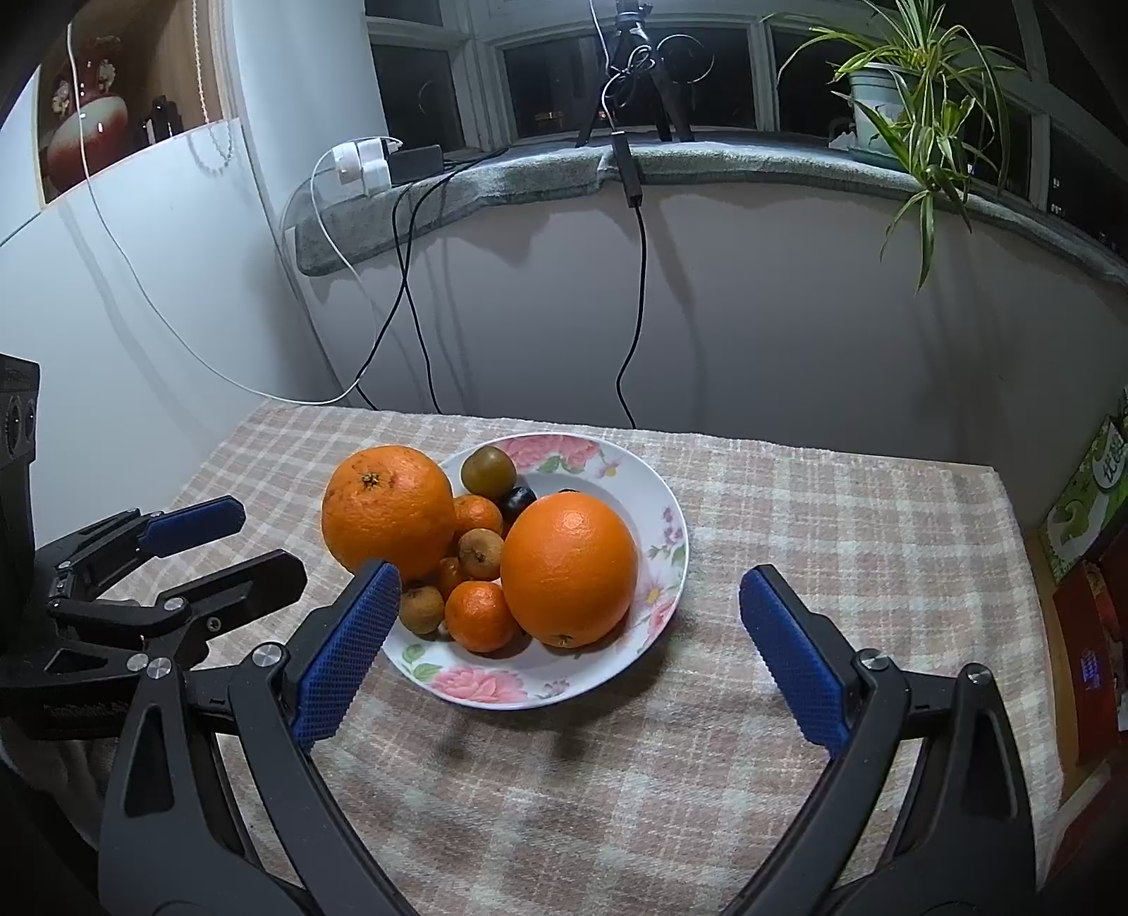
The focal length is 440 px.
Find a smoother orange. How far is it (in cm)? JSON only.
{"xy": [567, 568], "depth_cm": 17.4}
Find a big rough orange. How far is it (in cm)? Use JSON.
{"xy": [387, 508], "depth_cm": 19.0}
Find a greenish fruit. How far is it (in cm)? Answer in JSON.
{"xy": [488, 471], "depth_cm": 25.6}
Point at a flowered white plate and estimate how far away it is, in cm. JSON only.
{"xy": [656, 494], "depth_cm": 24.1}
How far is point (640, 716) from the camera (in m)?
0.18
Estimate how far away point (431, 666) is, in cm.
18.2
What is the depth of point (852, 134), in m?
0.59
